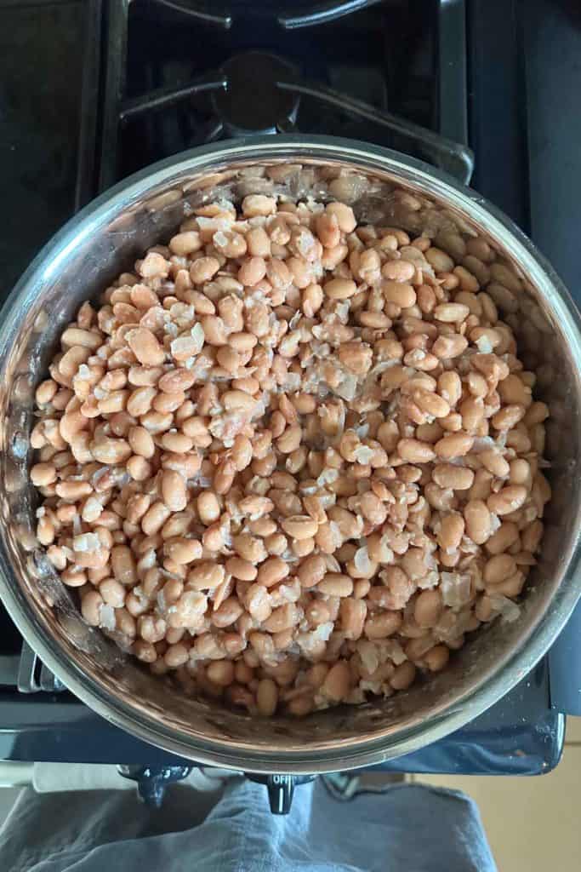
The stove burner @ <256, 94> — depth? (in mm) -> 831 millimetres
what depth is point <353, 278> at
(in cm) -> 82.6 centimetres
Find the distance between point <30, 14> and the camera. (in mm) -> 922 millimetres
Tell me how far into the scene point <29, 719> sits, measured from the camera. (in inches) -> 31.7 inches
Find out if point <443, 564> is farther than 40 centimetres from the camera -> Yes
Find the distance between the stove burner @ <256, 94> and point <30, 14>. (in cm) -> 21.0 centimetres
